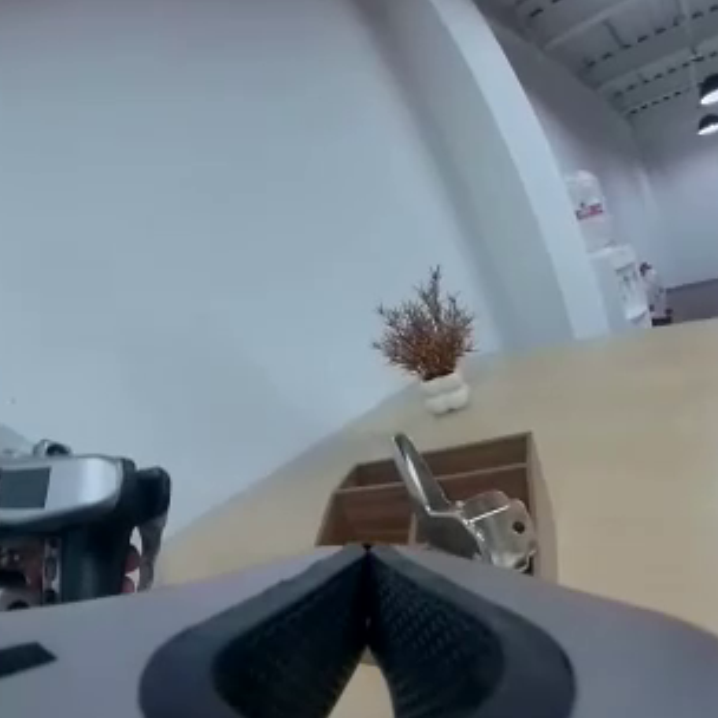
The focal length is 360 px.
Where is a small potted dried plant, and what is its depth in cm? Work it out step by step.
Position in the image: (431, 329)
Endpoints: (404, 302), (469, 395)
Span in the image = √((469 - 404)² + (395 - 302)²) = 113 px
True span ≈ 22.0 cm
Depth = focal length · true span / span in the image = 360 · 22.0 / 113 = 70.1 cm
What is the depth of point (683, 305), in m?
2.633
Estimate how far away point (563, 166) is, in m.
2.152
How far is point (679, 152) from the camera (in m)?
3.640
